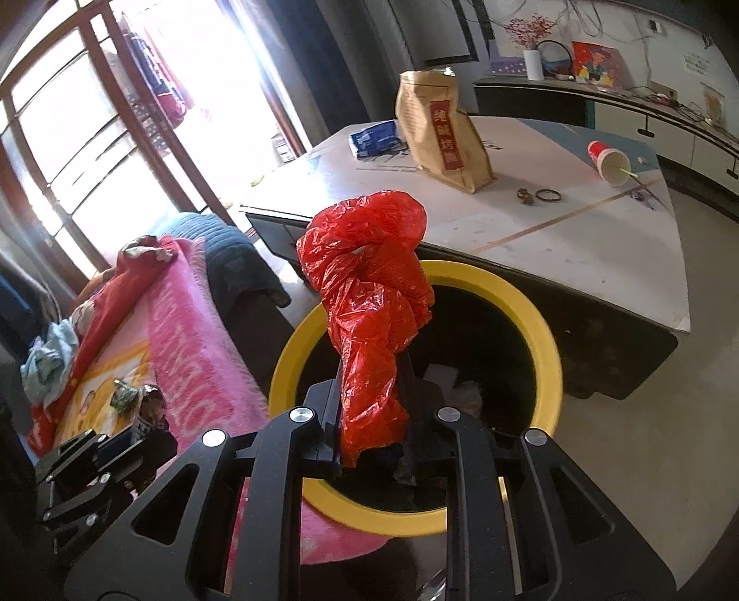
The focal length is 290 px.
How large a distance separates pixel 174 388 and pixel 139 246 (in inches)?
18.64

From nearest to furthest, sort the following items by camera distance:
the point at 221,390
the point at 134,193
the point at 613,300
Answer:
the point at 221,390
the point at 613,300
the point at 134,193

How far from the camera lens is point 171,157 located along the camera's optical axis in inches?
48.83

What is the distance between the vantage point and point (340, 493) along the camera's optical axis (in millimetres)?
199

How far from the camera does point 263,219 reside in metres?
0.89

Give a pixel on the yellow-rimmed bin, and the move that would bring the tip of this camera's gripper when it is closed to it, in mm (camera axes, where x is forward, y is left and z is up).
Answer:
(550, 352), offset (68, -147, -11)

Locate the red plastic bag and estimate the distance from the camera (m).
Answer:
(374, 296), 0.113 m

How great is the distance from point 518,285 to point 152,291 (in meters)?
0.65

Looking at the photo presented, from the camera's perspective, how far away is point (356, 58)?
147.5 cm

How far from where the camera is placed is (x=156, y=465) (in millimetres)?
96

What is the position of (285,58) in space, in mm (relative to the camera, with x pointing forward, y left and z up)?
(1177, 490, 1370)

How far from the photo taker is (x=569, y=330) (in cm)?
36.6

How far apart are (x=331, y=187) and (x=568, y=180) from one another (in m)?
0.61

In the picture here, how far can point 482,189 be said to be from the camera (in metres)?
0.52

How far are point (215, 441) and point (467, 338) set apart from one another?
32.3cm

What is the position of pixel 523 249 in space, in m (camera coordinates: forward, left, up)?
(0.384, -0.235, 0.068)

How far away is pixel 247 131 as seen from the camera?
7.328 feet

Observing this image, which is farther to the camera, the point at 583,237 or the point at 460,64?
the point at 460,64
